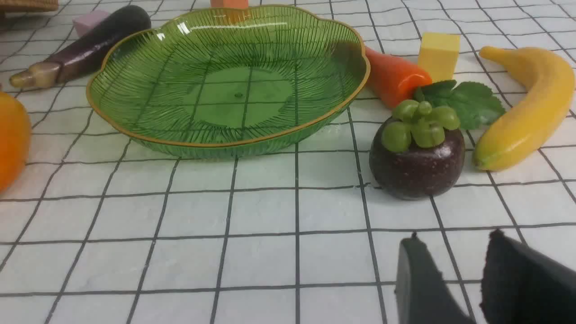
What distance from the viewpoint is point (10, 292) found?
0.259 metres

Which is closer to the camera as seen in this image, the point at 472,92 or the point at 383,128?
the point at 383,128

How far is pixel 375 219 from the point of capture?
284mm

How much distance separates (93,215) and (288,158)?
15.2 cm

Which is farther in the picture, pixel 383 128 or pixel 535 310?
pixel 383 128

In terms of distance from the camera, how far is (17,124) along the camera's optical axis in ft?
1.075

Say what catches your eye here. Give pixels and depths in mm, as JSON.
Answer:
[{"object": "banana", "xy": [522, 108], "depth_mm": 318}]

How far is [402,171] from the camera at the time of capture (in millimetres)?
268

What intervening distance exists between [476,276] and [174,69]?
14.17 inches

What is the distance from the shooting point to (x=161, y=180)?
323 millimetres

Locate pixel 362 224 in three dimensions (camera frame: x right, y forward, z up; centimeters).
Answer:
(4.5, 28.2, -3.8)

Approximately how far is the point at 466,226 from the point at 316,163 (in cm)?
11.9

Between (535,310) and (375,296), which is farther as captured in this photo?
(375,296)

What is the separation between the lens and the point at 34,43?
1.719ft

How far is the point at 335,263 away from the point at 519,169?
165 mm

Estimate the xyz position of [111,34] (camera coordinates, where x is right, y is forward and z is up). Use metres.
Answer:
(-0.207, 0.459, 0.150)

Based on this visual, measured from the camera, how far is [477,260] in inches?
10.11

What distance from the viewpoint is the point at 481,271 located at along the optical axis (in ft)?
0.823
